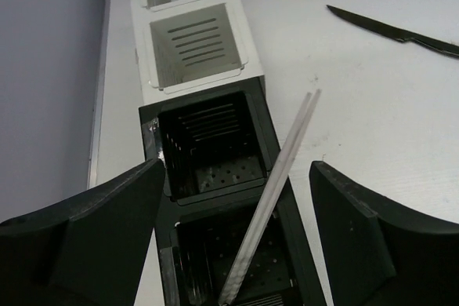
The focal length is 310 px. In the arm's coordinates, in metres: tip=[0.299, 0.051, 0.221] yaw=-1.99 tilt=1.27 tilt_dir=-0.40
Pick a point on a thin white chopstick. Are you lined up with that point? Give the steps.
Thin white chopstick: pixel (286, 158)
Going straight down, the gripper lands at: (247, 196)
Offset right in the image ≈ 0.027 m
Offset up in the image ≈ 0.018 m
Image right, in the arm's axes = (cos(yaw), sin(yaw)) = (cos(-1.99), sin(-1.99)) = (-0.407, -0.913)
Image up, in the arm's axes = (-sin(yaw), cos(yaw)) = (0.913, -0.407)
Move = offset right × image right + offset up × image up = 0.027 × (-0.407, -0.913) + 0.018 × (0.913, -0.407) = (0.005, -0.032) m
Goal = tip + move = (0.299, 0.051) + (0.005, -0.032) = (0.304, 0.019) m
Distance to move = √(0.005² + (-0.032)²) = 0.032 m
Lined up (within 0.02 m)? 0.032 ≥ 0.02, so no
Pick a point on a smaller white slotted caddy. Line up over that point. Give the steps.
Smaller white slotted caddy: pixel (192, 32)
Going straight down, the gripper lands at: (247, 196)
Offset right in the image ≈ -0.059 m
Offset up in the image ≈ 0.173 m
Image right, in the arm's axes = (cos(yaw), sin(yaw)) = (cos(-1.99), sin(-1.99)) = (-0.407, -0.913)
Image up, in the arm's axes = (-sin(yaw), cos(yaw)) = (0.913, -0.407)
Move = offset right × image right + offset up × image up = -0.059 × (-0.407, -0.913) + 0.173 × (0.913, -0.407) = (0.182, -0.017) m
Goal = tip + move = (0.299, 0.051) + (0.182, -0.017) = (0.481, 0.034) m
Distance to move = √(0.182² + (-0.017)²) = 0.183 m
Lined up to begin with (within 0.02 m)? 0.183 ≥ 0.02, so no
